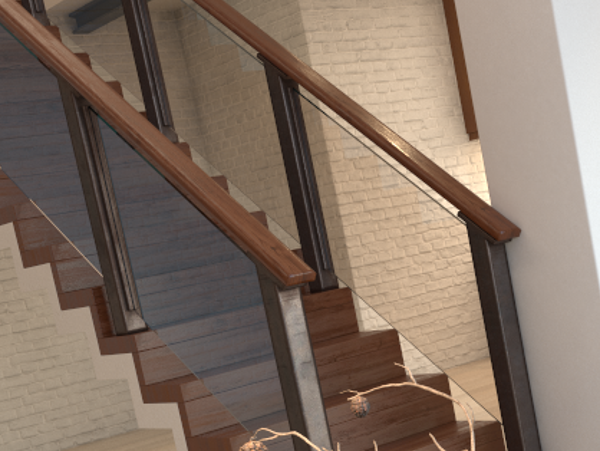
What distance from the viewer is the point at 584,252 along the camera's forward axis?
412 cm

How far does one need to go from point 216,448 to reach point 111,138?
1153 mm

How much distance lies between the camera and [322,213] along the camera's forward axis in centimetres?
517

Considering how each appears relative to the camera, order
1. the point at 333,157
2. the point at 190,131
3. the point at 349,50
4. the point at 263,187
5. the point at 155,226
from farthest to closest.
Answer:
the point at 349,50
the point at 190,131
the point at 263,187
the point at 333,157
the point at 155,226

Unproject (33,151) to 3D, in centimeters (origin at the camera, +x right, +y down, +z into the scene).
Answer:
(-102, -27, 511)

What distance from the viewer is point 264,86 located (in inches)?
211

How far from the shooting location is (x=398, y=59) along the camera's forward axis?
9.37 m

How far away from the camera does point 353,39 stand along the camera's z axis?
361 inches

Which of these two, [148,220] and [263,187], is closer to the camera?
[148,220]

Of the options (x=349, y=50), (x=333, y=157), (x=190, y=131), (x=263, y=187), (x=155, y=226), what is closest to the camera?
(x=155, y=226)

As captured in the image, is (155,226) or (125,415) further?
(125,415)

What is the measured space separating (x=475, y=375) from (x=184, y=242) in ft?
3.81

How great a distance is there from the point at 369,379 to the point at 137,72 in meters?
2.09

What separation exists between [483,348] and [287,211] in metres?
1.22

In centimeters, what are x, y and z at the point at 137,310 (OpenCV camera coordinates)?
(-59, 32, 466)

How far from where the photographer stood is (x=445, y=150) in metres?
9.54

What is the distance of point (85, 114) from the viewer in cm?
468

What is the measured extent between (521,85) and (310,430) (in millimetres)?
1371

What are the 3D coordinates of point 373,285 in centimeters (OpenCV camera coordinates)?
(29, 23, 497)

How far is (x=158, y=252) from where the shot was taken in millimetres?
4465

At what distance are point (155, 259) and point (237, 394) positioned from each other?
23.4 inches

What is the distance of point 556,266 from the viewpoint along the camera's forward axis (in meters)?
4.24
